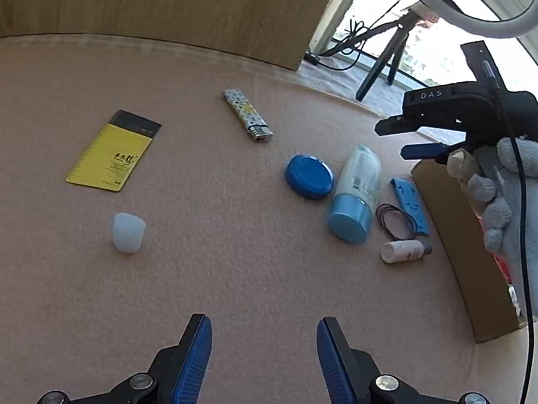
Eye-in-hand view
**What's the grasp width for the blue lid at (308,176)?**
roughly 4.8 centimetres

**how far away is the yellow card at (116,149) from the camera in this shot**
roughly 24.1 centimetres

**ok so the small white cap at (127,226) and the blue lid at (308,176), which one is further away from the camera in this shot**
the blue lid

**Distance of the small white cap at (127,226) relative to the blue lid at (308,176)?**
roughly 17.5 centimetres

